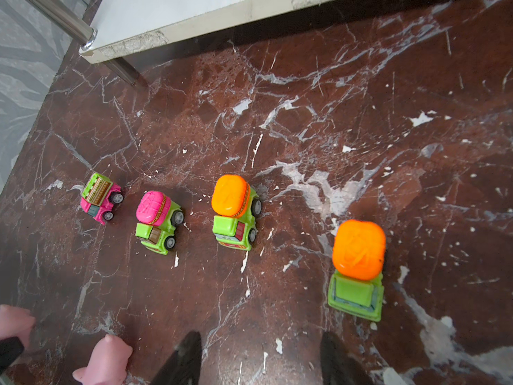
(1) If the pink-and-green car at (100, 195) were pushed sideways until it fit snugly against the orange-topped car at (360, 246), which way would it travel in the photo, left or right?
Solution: Right
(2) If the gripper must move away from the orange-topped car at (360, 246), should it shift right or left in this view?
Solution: Left
